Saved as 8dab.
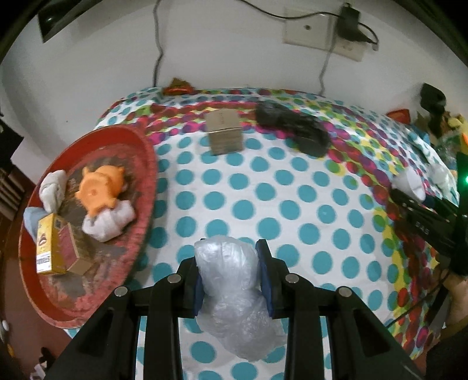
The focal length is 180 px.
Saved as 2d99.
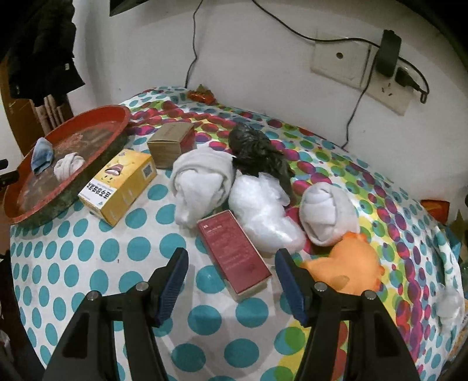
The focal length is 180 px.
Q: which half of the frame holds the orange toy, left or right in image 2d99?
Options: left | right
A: right
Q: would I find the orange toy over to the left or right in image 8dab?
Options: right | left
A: left
